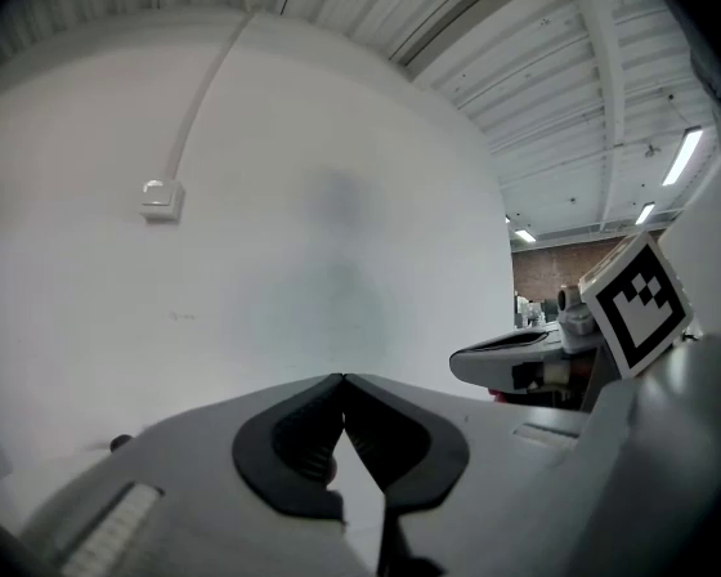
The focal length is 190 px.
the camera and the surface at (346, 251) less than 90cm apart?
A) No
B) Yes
B
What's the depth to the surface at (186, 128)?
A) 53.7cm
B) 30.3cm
B
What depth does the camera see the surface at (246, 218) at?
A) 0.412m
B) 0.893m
A
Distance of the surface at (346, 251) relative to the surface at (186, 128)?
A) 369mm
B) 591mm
B
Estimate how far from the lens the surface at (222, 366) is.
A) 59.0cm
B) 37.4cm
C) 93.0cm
B
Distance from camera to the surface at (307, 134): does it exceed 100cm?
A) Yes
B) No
B
